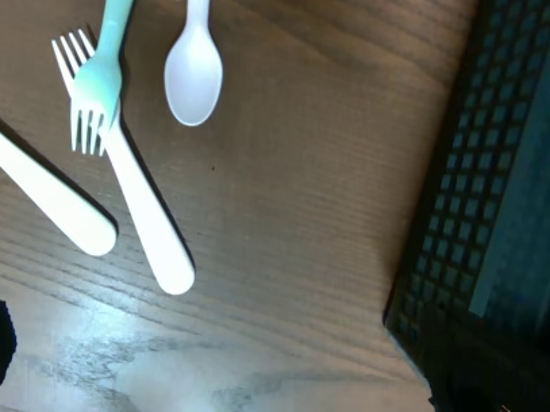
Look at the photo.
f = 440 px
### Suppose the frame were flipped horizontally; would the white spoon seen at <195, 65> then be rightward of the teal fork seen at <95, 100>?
No.

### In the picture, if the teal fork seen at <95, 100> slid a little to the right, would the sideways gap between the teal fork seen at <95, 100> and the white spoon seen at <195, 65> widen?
No.

